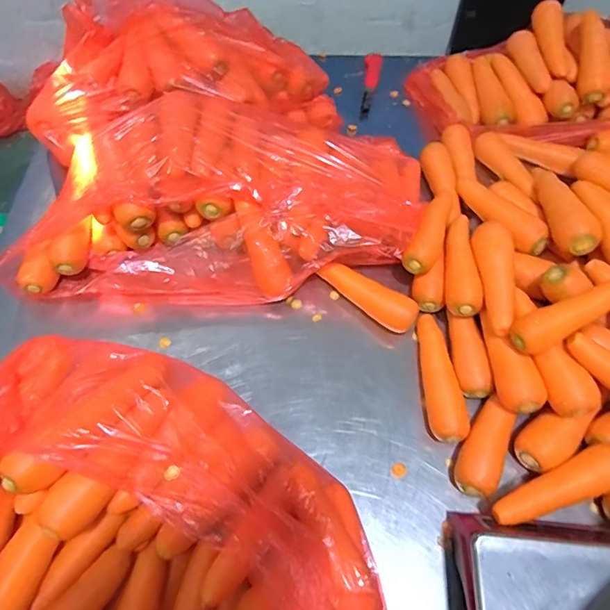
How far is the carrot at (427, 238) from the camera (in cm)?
70.1
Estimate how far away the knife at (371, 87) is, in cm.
99.0
